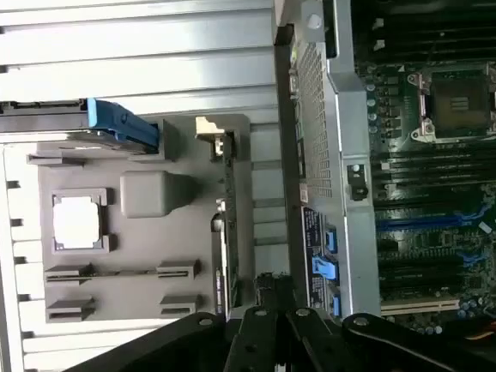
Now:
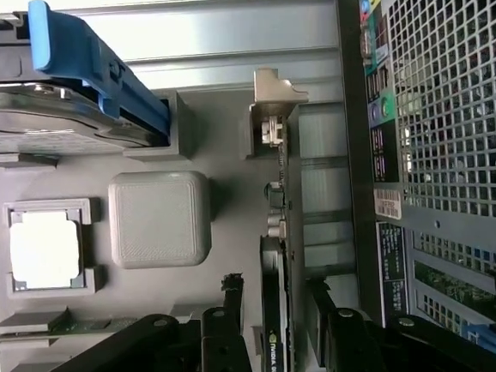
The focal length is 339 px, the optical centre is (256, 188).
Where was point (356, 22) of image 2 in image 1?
[287, 69]
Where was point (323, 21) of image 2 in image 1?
[268, 66]
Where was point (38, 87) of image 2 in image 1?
[88, 131]
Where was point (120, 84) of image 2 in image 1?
[126, 124]
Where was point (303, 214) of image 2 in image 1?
[253, 200]
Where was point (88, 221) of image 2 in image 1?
[105, 203]
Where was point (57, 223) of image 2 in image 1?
[85, 204]
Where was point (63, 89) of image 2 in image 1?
[99, 131]
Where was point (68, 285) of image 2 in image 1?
[91, 246]
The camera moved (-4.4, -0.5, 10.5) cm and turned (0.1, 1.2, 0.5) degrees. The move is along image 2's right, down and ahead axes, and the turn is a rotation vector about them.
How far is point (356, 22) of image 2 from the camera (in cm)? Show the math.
Same point in image 1: (287, 69)
Lens distortion: small
Without the rotation = (287, 69) rotated by (-0.1, -1.2, -0.5) degrees = (279, 70)
Parallax in x = 279 - 356 = -77 px
Pixels from centre = 279 - 256 = 23 px
Depth = (focal length * move right - pixels from centre * move ahead) / parallax = (339 * (-4.4) - 23 * 10.5) / (-77) = (-1491.6 - 241.5) / (-77) = -1733.1 / (-77) = 22.5 cm
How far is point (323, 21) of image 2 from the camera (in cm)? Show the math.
Same point in image 1: (268, 66)
Lens distortion: small
Without the rotation = (268, 66) rotated by (-0.1, -1.2, -0.5) degrees = (260, 67)
Parallax in x = 260 - 323 = -63 px
Pixels from centre = 260 - 256 = 4 px
Depth = (focal length * move right - pixels from centre * move ahead) / parallax = (339 * (-4.4) - 4 * 10.5) / (-63) = (-1491.6 - 42) / (-63) = -1533.6 / (-63) = 24.3 cm
